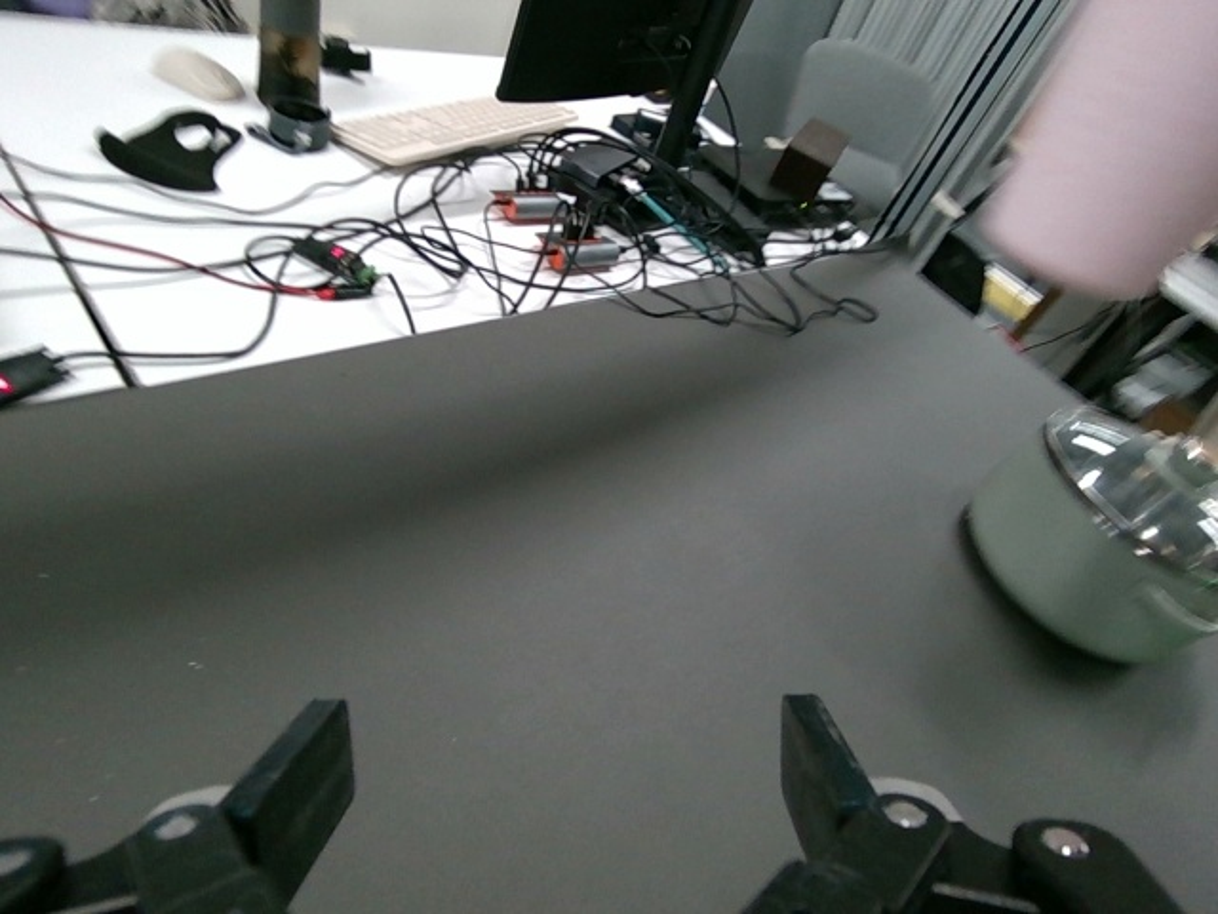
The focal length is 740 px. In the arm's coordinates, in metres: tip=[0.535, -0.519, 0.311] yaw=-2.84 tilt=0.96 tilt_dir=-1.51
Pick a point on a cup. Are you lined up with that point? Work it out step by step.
Cup: pixel (1121, 136)
Where the gripper would land, going straight down: below the picture
Error right in the picture: about 0.114 m
Error up in the picture: about 0.127 m
Picture right, in the arm's axes = (cos(yaw), sin(yaw)) = (cos(-2.84), sin(-2.84)) = (-0.955, -0.297)
Picture up, in the arm's axes = (-sin(yaw), cos(yaw)) = (0.297, -0.955)
Move = error right * picture right + error up * picture up = 0.114 * (-0.955, -0.297) + 0.127 * (0.297, -0.955) = (-0.071, -0.155) m
Goal = tip + move = (0.535, -0.519) + (-0.071, -0.155) = (0.464, -0.674) m
Length of the move = sqrt((-0.071)^2 + (-0.155)^2) = 0.170 m
Lined up (within 0.02 m)? 0.170 >= 0.02, so no
